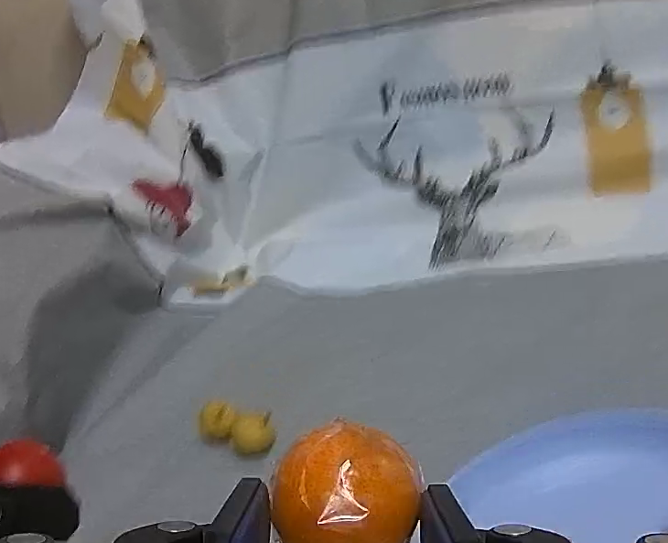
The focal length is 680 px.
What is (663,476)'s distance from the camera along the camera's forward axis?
308 millimetres

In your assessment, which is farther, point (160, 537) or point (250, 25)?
point (250, 25)

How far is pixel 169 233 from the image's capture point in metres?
0.617

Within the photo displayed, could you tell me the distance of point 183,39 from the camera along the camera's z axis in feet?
2.281

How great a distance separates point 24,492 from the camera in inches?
6.84

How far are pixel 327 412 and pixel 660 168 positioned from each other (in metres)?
0.386

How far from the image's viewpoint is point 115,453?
1.461ft

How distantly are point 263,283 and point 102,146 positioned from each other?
0.634ft

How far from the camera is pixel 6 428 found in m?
0.395

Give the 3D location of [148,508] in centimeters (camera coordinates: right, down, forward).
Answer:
(-11.4, 14.3, 38.9)

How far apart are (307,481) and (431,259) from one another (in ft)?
1.583

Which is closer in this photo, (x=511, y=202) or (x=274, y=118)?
(x=511, y=202)

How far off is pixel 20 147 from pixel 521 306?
0.447 metres

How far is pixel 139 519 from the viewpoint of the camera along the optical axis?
1.255 feet

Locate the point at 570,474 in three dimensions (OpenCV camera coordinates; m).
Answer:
(0.123, 0.103, 0.328)

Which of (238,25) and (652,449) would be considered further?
(238,25)

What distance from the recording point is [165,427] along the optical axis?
0.461m

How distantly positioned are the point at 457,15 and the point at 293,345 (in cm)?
34.6

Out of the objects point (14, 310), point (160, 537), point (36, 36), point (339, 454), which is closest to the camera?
point (160, 537)

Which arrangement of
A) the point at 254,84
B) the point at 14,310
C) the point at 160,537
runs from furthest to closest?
the point at 254,84, the point at 14,310, the point at 160,537

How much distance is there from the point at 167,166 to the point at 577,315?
1.261 ft

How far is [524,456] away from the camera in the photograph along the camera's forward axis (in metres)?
0.335

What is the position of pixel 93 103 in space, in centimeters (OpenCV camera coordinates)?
(-23.5, -16.9, 63.3)
